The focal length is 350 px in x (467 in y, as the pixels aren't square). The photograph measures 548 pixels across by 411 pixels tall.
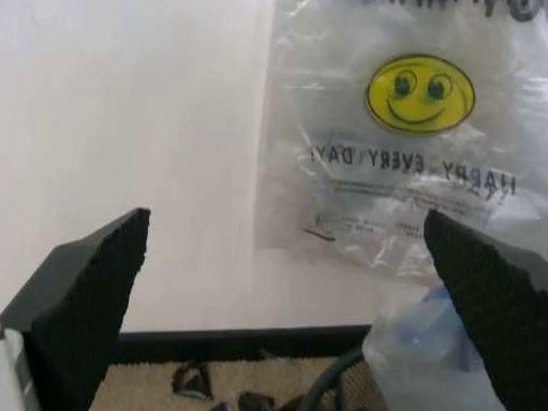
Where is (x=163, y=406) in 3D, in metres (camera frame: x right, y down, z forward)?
(-0.168, 0.228, 0.512)

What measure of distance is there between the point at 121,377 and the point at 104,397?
0.107 ft

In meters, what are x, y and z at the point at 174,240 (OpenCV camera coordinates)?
(-0.136, 0.036, 0.466)

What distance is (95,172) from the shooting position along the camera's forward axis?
0.41m

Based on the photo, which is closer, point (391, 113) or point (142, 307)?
point (391, 113)

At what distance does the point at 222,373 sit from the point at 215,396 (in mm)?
31

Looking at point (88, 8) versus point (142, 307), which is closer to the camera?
point (88, 8)

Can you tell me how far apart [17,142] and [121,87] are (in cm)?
13.4

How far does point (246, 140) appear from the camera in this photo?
42.1cm

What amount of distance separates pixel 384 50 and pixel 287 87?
0.337 ft

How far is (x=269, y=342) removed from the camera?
568mm

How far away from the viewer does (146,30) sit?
35.4 centimetres

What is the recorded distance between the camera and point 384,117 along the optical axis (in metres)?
0.39

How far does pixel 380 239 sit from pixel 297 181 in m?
0.12

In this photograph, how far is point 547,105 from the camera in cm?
34.5

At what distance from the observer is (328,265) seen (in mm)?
526

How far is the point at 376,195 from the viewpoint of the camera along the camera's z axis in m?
0.41

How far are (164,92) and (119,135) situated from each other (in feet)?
0.22

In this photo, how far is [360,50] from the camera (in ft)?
1.19

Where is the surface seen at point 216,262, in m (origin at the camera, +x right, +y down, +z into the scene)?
(-0.083, 0.060, 0.491)
